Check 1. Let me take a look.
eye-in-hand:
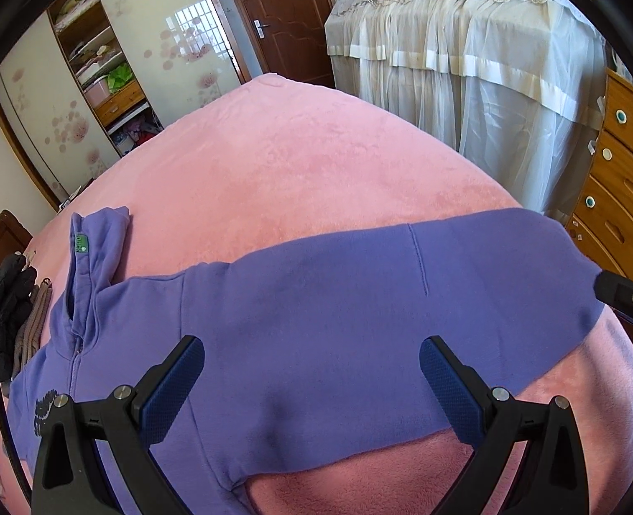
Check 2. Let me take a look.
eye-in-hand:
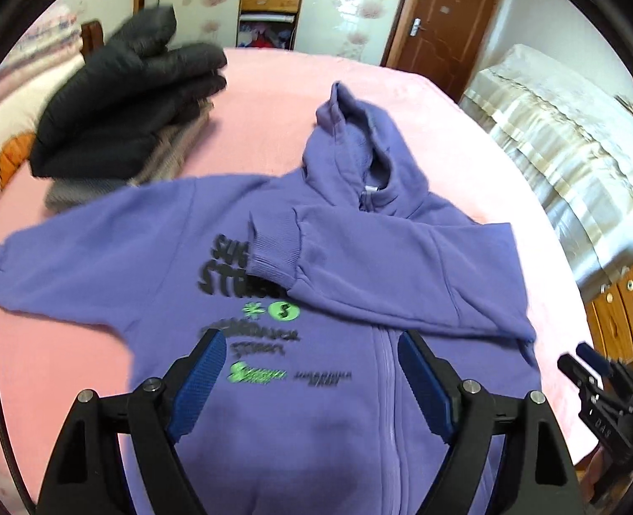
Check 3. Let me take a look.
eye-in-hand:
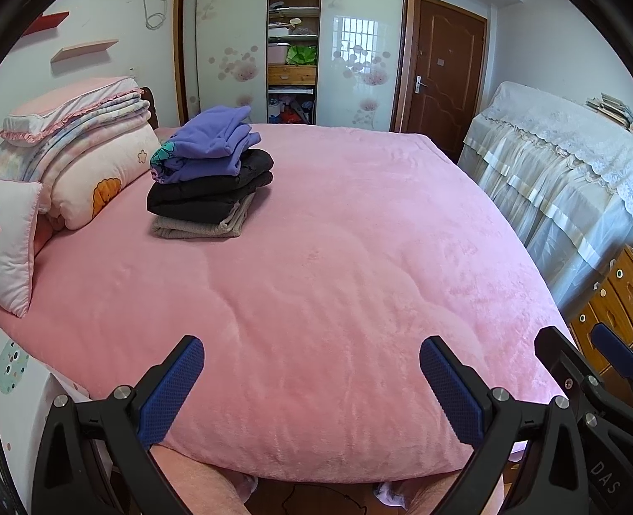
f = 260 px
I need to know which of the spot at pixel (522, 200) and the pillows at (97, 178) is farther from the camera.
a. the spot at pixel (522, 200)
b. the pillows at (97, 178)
a
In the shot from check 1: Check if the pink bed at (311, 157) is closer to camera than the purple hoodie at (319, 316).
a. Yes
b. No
b
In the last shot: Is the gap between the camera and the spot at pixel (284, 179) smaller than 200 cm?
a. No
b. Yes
b
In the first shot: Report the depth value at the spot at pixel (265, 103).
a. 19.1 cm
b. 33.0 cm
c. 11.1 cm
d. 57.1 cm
d
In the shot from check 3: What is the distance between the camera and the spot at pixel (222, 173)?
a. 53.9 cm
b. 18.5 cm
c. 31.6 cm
a
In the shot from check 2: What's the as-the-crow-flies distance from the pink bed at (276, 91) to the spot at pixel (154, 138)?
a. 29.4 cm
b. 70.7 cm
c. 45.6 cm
c
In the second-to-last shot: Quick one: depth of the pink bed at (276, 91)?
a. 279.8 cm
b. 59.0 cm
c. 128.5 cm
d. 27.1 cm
b
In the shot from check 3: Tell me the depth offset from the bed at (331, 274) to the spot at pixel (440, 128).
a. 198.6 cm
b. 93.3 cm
a
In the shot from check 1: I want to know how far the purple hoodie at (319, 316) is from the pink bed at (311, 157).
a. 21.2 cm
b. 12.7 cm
a
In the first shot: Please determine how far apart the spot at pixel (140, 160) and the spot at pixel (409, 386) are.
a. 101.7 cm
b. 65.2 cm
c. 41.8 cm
a
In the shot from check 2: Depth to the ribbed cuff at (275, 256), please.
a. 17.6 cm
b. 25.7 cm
b
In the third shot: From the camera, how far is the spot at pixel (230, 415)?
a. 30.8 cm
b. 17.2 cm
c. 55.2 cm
a
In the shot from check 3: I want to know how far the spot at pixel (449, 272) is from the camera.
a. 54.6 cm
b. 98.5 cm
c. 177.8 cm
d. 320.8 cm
a
